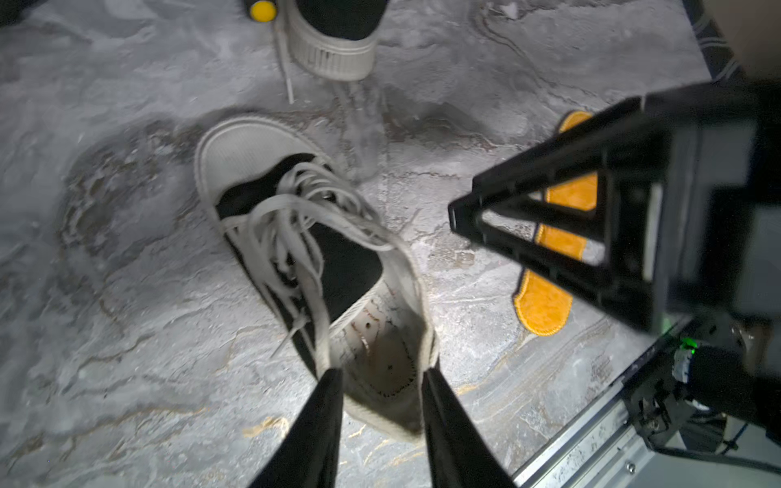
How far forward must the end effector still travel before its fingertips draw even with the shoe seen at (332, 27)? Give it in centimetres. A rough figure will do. 17 centimetres
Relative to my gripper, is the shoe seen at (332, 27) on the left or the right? Left
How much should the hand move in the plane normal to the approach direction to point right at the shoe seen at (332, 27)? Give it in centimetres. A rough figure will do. 4 centimetres to the left and 12 centimetres up
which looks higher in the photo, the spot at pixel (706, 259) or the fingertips The spot at pixel (706, 259)
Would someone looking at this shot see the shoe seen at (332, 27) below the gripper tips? No
